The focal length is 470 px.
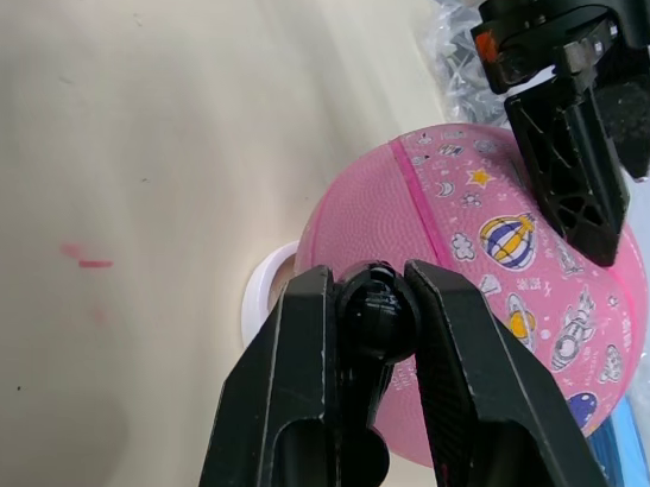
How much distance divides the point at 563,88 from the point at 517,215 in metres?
0.043

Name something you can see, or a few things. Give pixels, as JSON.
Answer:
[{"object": "small white ring", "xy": [263, 295]}]

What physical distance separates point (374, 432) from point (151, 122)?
0.861 ft

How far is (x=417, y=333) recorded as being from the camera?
0.086m

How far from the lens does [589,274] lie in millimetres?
152

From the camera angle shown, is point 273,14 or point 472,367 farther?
point 273,14

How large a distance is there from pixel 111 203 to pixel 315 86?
0.266 m

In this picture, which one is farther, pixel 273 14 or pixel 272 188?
pixel 273 14

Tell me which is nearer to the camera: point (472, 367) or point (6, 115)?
point (472, 367)

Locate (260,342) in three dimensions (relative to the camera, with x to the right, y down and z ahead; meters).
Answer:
(-0.010, 0.015, 0.070)

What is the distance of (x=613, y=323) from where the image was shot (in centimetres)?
15.5

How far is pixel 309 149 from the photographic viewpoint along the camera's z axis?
403 mm

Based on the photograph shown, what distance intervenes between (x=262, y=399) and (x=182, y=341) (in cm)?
19.2

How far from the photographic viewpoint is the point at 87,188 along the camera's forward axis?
0.788ft

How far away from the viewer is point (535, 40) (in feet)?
0.514

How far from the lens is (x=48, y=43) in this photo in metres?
0.263

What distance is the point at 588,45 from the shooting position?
149 mm

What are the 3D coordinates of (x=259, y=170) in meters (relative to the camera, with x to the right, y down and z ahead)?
(-0.048, -0.054, 0.346)
